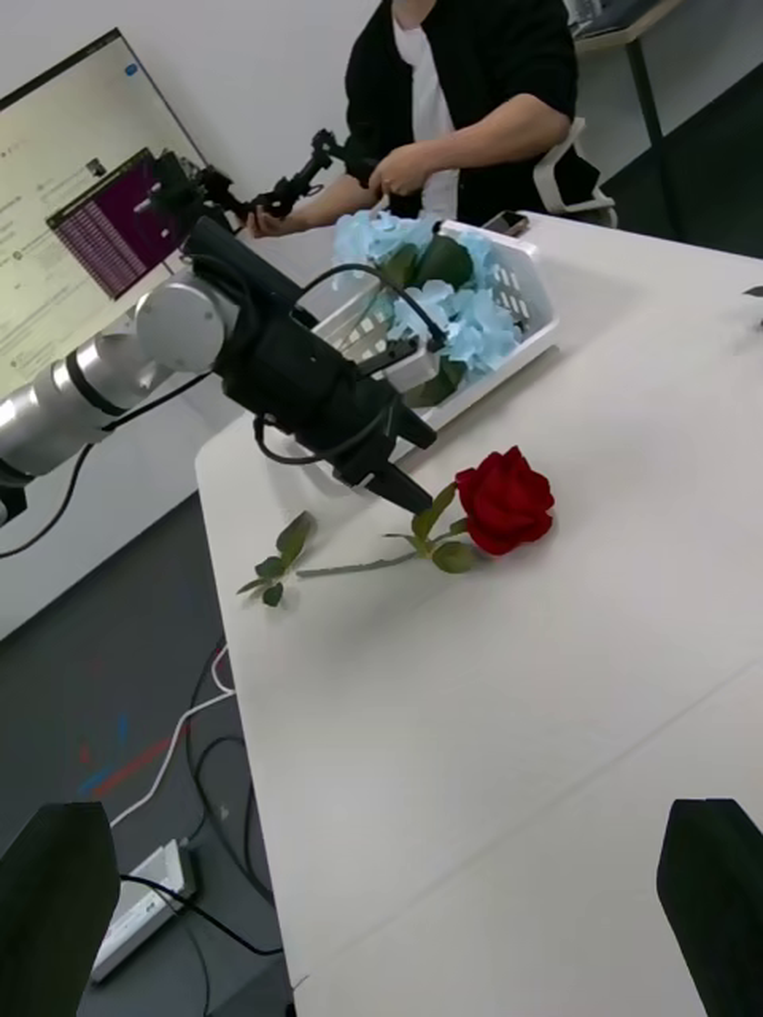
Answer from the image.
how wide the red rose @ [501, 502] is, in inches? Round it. About 3 inches across.
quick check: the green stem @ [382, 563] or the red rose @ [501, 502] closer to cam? Pretty sure it's the red rose.
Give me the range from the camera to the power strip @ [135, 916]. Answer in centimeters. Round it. Looks like 140 centimeters.
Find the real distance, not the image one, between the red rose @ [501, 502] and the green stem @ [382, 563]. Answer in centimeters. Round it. It comes to 16 centimeters.
